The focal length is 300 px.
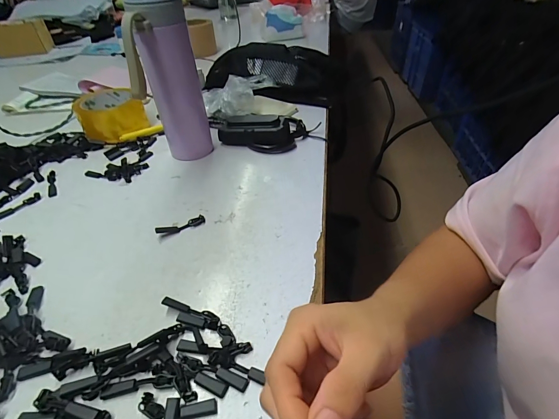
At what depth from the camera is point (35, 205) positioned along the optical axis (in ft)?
1.26

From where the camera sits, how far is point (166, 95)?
406 mm

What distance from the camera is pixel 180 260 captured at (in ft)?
1.02

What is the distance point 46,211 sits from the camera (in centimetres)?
37.7

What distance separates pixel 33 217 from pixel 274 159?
31.3 cm

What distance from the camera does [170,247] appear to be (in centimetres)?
32.5

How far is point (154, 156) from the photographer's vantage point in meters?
0.46

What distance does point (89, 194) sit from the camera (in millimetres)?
402

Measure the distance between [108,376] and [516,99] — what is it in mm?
1404

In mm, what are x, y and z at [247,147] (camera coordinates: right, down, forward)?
(-48, -95, 466)

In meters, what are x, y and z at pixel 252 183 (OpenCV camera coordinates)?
(-0.035, -0.035, 0.401)

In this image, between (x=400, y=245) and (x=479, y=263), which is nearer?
(x=479, y=263)

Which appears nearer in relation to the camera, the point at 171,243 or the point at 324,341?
the point at 324,341

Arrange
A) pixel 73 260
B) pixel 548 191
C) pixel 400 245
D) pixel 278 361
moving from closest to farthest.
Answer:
pixel 278 361, pixel 548 191, pixel 73 260, pixel 400 245

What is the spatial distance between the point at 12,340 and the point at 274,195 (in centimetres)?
27.9

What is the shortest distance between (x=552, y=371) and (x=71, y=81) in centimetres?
91.8

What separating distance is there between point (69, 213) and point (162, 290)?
0.19 metres

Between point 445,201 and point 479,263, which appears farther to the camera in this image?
point 445,201

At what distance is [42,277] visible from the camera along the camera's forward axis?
300 mm

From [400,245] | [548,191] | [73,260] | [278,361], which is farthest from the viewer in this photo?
[400,245]

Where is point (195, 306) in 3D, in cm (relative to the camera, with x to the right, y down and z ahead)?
(-7.5, 8.6, 27.0)

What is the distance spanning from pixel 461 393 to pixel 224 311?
26.0 centimetres

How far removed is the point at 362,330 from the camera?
176 millimetres
